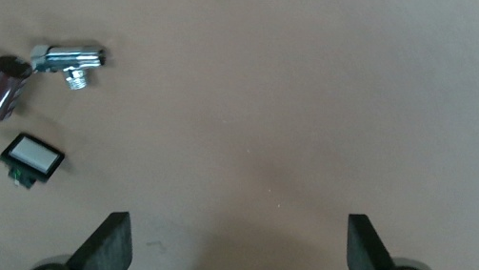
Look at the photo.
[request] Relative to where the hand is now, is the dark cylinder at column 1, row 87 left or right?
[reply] left
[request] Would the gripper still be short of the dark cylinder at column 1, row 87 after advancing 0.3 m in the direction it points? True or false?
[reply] false
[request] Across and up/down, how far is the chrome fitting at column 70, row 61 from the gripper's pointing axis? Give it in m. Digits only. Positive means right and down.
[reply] -0.153, -0.077
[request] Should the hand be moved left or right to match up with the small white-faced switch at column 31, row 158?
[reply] left
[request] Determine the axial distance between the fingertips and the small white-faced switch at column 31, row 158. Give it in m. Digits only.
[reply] 0.204
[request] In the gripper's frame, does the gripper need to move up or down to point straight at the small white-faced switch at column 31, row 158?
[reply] down
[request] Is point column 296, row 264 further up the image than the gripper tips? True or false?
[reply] false
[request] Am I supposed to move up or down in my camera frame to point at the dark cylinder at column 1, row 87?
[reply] up
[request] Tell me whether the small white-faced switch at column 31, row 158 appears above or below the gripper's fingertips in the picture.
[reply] above
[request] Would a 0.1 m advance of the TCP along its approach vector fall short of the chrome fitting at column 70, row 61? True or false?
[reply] true
